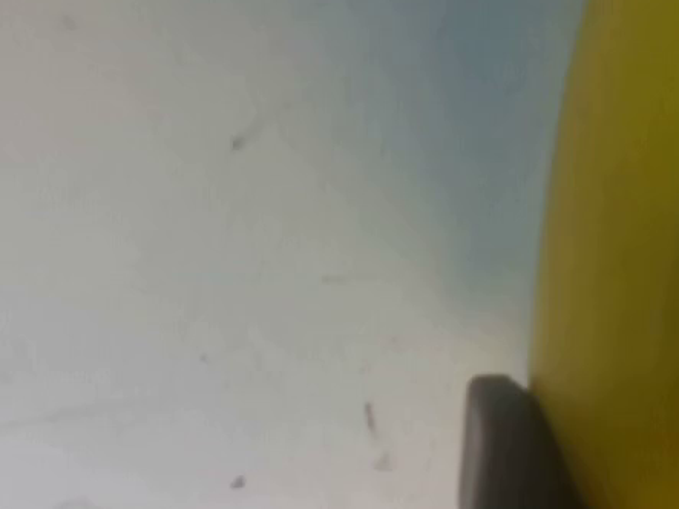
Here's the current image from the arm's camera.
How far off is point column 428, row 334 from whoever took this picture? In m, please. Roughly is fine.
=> 0.14 meters
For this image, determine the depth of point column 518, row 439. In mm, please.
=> 98 millimeters
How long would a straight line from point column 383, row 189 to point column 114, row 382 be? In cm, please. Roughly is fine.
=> 5 centimeters
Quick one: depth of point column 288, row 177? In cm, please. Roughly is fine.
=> 14 centimeters
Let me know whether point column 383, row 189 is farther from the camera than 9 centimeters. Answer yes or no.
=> yes
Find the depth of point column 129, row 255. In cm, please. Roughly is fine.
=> 14 centimeters
